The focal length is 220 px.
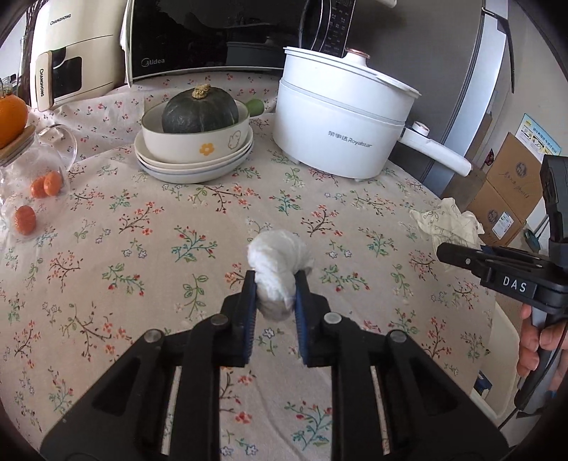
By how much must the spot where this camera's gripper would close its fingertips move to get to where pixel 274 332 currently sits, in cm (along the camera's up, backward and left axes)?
(-5.4, -3.1, 0.0)

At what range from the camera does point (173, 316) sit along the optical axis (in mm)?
154

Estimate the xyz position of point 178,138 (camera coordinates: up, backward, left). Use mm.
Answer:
(93, -211, 106)

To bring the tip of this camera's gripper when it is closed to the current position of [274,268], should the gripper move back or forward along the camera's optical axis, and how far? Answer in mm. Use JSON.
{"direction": "back", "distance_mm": 24}

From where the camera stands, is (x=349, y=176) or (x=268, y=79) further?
(x=268, y=79)

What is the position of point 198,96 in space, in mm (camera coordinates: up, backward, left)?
(150, -217, 90)

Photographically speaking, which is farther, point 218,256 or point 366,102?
point 366,102

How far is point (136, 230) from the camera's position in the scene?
204 mm

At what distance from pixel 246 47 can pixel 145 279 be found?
1.352 ft

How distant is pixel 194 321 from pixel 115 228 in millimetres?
142

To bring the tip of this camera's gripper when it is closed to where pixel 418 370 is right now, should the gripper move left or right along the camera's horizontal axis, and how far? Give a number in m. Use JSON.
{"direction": "right", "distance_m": 0.046}

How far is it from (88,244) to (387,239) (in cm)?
36.1

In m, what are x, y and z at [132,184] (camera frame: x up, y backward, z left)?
(0.053, -0.249, 0.195)

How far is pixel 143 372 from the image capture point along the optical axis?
4.5cm

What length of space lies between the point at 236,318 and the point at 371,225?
9.50 inches

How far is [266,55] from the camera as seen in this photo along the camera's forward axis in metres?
0.341

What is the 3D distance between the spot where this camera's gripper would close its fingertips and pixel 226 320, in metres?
0.061

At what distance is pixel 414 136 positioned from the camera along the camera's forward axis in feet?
1.025

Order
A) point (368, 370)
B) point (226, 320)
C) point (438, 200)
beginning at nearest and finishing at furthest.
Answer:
point (368, 370)
point (226, 320)
point (438, 200)

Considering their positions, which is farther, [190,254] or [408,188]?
[408,188]

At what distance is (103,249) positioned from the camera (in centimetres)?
17.7

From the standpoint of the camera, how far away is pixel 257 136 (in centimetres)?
38.1

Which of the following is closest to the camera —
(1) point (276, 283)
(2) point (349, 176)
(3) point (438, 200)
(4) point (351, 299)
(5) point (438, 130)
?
(1) point (276, 283)

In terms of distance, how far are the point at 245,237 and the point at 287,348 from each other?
0.383 feet

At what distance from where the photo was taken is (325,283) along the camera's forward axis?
199 mm

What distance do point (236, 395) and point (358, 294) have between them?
14.4 centimetres

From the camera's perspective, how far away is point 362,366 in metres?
0.050
